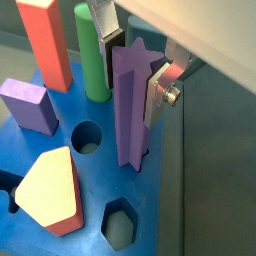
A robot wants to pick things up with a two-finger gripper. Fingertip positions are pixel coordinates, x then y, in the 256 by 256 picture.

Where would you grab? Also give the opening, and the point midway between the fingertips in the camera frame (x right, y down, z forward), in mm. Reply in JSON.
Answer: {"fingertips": [[25, 234], [85, 160]], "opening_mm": 80, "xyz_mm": [-74, 55, 173]}

